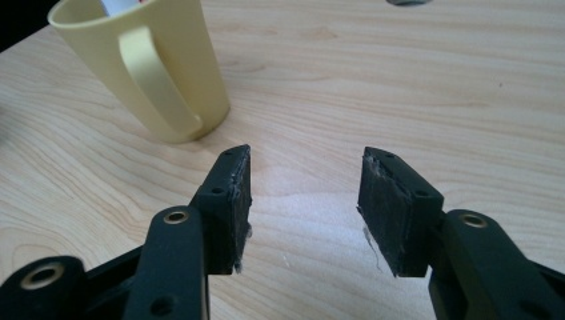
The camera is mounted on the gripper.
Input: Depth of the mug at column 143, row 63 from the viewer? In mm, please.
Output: 143 millimetres.
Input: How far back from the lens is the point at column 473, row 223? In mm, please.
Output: 69 millimetres.
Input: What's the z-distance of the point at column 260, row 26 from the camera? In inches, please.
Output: 12.8 inches.
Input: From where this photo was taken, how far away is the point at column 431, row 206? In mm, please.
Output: 72 millimetres.
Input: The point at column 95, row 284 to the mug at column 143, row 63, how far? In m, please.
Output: 0.114 metres.
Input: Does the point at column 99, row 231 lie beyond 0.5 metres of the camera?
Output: Nope.
